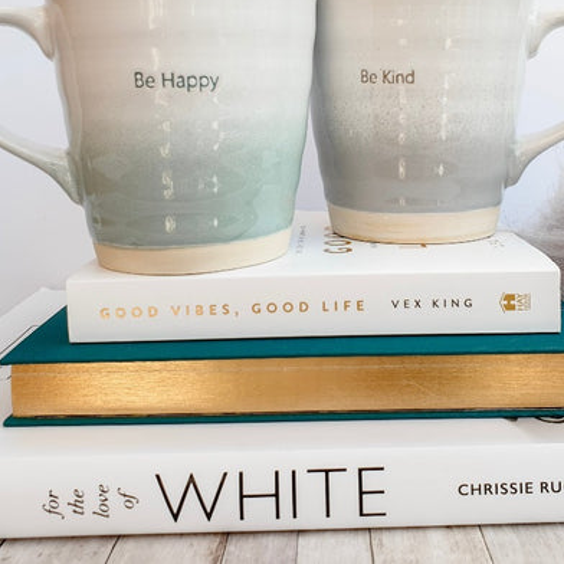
Input: Check the length of the white book seen at (330,294). In cm, please.
Output: 20.6 cm
Input: Along the viewing direction, how far away is the white book seen at (330,294) in cm?
Output: 50.9 cm
Input: Along the viewing direction, how far away is the hardcover book seen at (310,373) in cm?
Output: 50.5 cm
